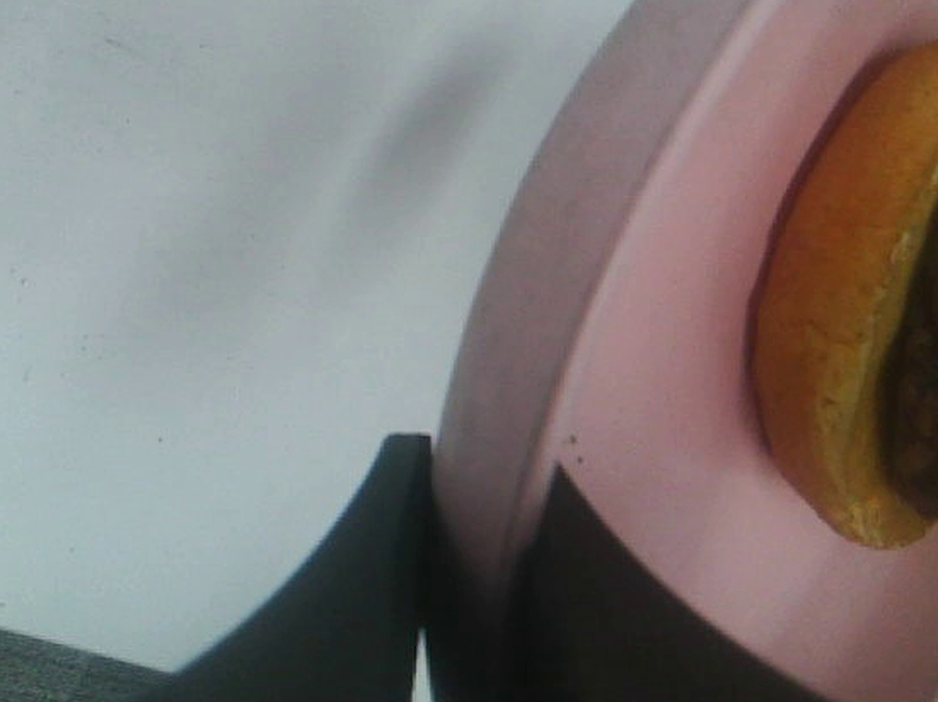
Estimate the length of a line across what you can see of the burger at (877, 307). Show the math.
Real size ≈ 8.0 cm
Edges: (877, 72), (877, 547)
Apparent size = 547 − 72 = 475 px
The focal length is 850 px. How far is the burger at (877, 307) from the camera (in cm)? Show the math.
Distance from the camera = focal length × real size / apparent size = 850 × 8.0 / 475 = 14.3 cm
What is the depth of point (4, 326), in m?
0.208
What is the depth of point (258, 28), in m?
0.235
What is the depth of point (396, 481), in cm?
9.9
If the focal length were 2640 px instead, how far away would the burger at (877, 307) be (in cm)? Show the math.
Distance from the camera = focal length × real size / apparent size = 2640 × 8.0 / 475 = 44.5 cm
